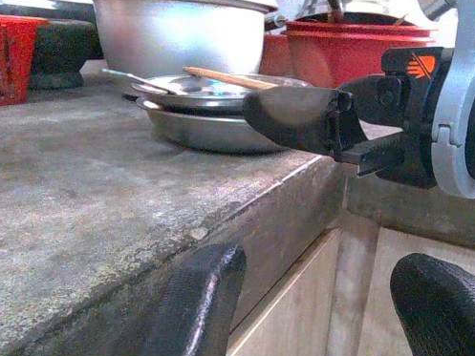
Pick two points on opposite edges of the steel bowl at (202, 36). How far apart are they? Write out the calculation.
Physical size ≈ 19.5 cm
Opposite edges: (99, 36), (262, 36)
Size in pixels = 262 - 99 = 163 px
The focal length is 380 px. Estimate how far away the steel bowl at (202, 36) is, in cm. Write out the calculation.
Distance from the camera = focal length * physical size / size in pixels = 380 * 19.5 / 163 = 45.5 cm
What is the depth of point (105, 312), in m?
0.135
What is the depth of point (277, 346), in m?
0.318
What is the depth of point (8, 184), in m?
0.215
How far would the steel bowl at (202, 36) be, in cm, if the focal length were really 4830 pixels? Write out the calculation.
Distance from the camera = focal length * physical size / size in pixels = 4830 * 19.5 / 163 = 577.8 cm
